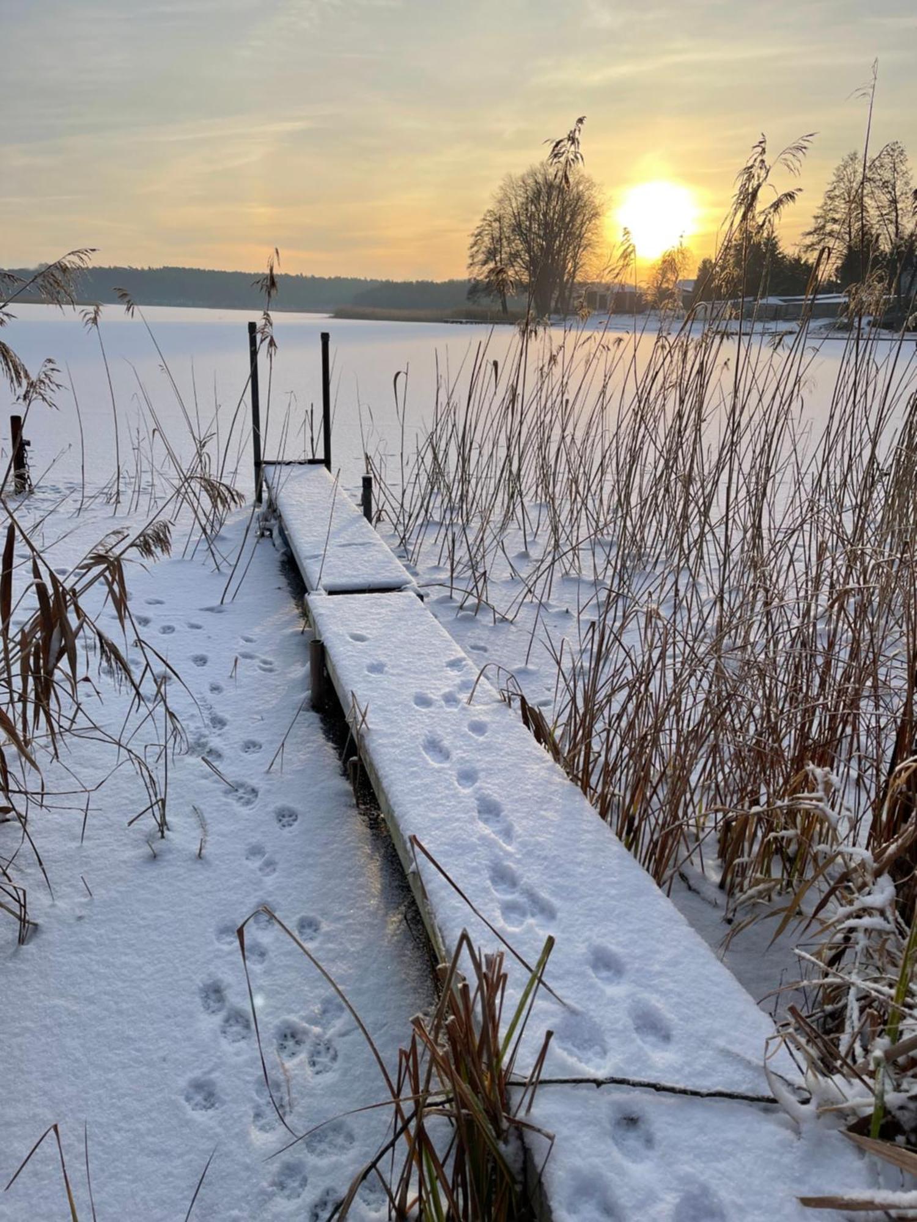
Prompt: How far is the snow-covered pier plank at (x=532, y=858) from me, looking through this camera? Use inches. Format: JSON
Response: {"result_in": 166.2}

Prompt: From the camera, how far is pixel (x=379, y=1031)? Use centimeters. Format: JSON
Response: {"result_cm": 411.7}

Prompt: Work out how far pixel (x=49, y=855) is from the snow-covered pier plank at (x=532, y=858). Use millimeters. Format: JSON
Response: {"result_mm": 2043}

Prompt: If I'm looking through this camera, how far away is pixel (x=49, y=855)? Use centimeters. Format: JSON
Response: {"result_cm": 475.1}

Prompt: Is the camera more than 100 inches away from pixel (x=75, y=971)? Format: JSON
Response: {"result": true}

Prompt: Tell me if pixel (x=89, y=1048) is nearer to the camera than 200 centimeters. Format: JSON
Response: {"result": false}

